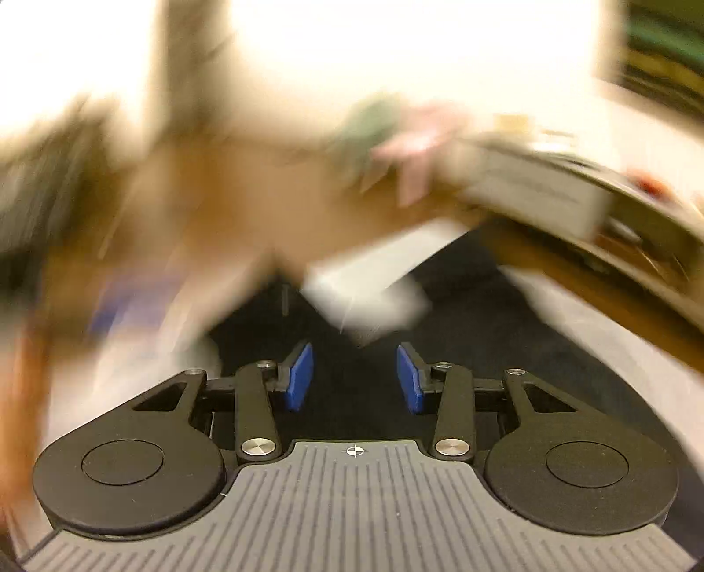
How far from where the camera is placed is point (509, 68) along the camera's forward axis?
1.309m

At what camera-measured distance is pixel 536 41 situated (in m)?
1.105

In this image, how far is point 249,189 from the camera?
2.083 metres

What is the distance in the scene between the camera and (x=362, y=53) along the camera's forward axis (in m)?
1.896

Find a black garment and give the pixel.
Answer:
(475, 317)

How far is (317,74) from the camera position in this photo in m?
2.273

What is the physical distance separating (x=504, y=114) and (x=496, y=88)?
15.6 cm

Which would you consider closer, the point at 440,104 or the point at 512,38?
the point at 512,38

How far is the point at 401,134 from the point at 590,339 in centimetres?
209.6

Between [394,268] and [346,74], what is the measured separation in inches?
91.47

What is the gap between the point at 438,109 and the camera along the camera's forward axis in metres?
1.778

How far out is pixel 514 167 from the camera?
1.247 metres

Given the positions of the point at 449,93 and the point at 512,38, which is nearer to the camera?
the point at 512,38

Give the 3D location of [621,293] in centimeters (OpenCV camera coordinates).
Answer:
(116.7, 0.9, 110.9)

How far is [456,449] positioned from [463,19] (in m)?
2.093

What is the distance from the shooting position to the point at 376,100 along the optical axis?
2058 mm

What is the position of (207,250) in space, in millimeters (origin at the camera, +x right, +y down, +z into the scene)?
(-742, -201, 1484)
